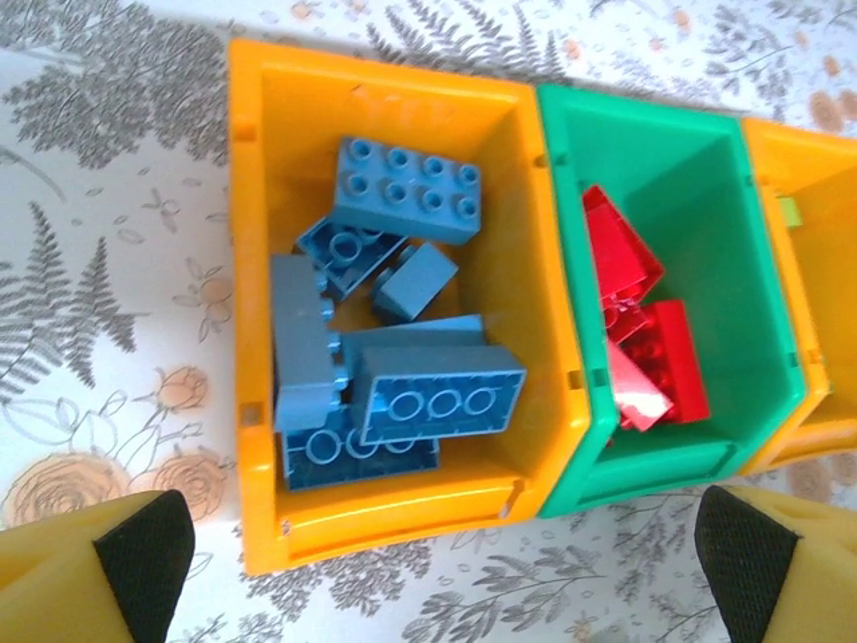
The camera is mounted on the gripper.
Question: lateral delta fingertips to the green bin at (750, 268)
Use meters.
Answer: right 0.150 meters

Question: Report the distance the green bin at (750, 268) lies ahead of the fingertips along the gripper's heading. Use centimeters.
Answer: about 16.6 centimeters

